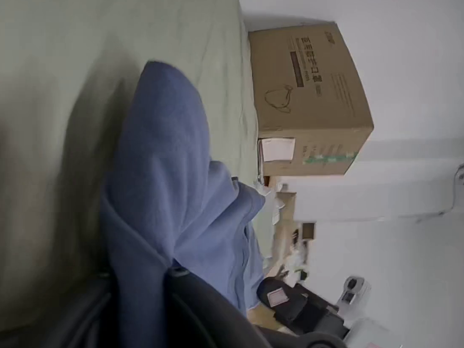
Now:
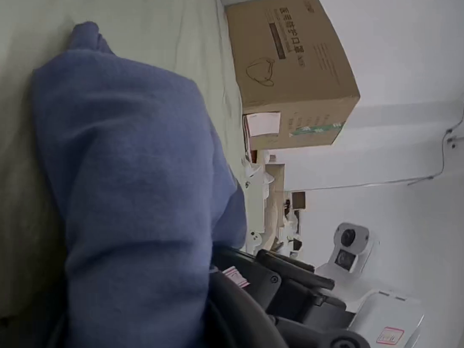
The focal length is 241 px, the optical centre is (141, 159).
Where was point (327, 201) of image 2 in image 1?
[336, 234]
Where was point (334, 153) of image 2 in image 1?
[346, 185]
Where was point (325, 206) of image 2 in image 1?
[334, 240]
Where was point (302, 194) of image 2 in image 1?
[312, 224]
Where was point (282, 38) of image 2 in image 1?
[302, 66]
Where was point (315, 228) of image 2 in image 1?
[321, 260]
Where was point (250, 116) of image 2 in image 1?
[265, 141]
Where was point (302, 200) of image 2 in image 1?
[311, 231]
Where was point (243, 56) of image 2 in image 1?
[262, 82]
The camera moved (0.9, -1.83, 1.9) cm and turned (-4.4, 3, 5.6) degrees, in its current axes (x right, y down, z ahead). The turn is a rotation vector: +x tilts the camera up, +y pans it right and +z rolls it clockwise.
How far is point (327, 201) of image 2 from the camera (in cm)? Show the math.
In image 1: (336, 234)
Lens distortion: too large to triangulate
Estimated depth: about 275.0 cm
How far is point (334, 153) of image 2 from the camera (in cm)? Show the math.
In image 1: (346, 185)
Lens distortion: too large to triangulate
Estimated depth: about 254.7 cm
